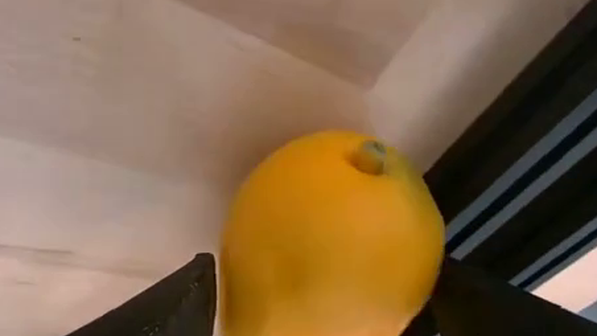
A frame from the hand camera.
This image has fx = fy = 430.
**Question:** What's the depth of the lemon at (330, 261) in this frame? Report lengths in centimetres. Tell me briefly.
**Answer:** Seen from the camera, the lemon at (330, 261) lies at a depth of 8.9 centimeters.

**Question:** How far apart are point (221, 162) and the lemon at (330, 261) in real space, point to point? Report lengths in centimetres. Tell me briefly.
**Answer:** The 3D distance between point (221, 162) and the lemon at (330, 261) comes to 4.6 centimeters.

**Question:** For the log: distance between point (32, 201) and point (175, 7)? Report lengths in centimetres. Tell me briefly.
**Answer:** A string stretched from point (32, 201) to point (175, 7) would measure 6.7 centimeters.

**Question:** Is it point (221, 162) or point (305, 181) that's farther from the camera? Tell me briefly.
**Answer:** In this photo, of point (221, 162) and point (305, 181), the more distant one is point (221, 162).

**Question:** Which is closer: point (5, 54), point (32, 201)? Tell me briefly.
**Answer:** Looking at point (5, 54) and point (32, 201), what sits nearer the lens is point (5, 54).

